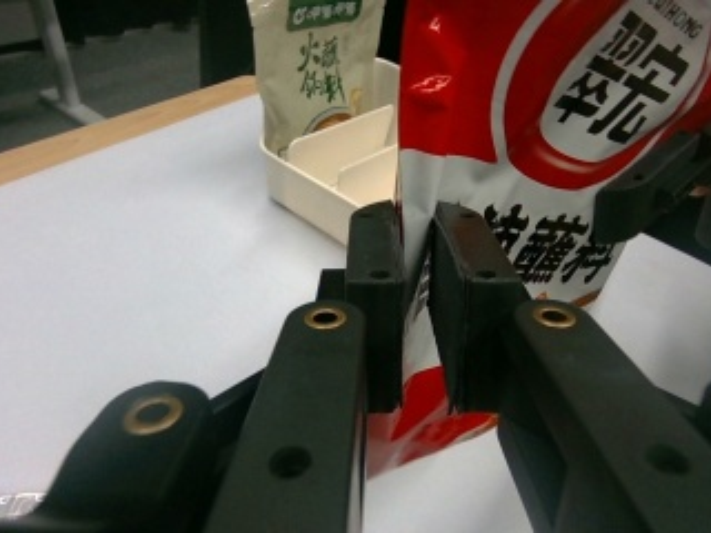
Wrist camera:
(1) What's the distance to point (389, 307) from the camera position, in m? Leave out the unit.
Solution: 0.082
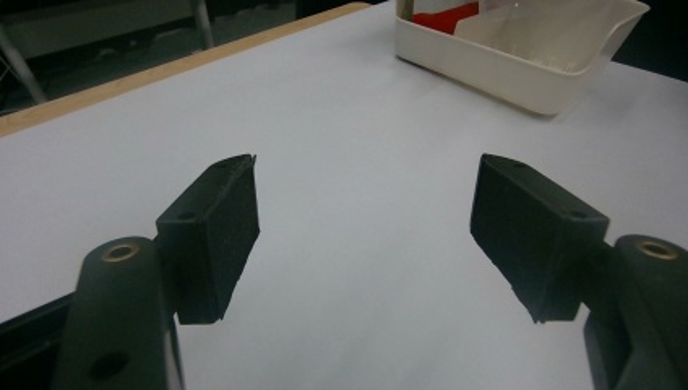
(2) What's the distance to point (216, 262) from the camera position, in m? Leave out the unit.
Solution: 0.078
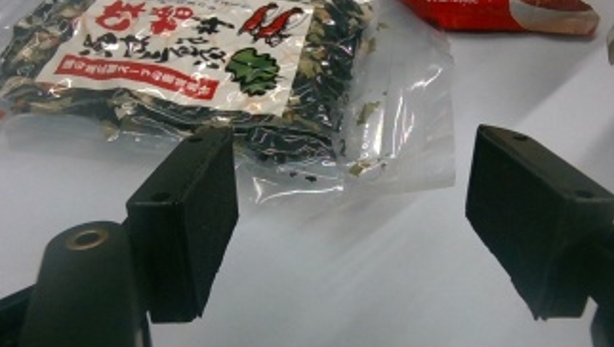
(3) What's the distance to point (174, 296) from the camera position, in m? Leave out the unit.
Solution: 0.079
